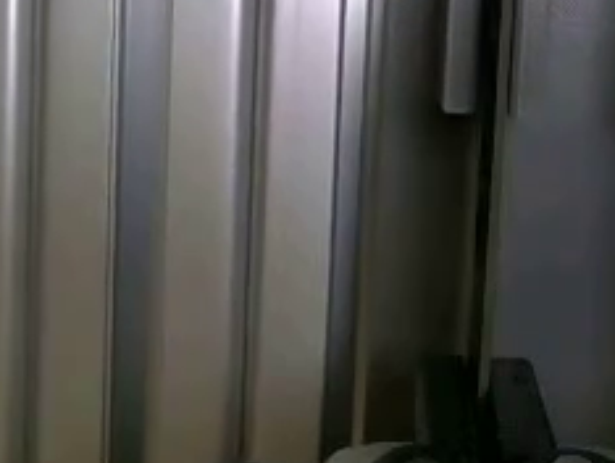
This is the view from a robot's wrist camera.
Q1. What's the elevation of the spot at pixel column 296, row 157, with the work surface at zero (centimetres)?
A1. About 0.0 cm.

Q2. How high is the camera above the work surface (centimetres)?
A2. About 18.5 cm.

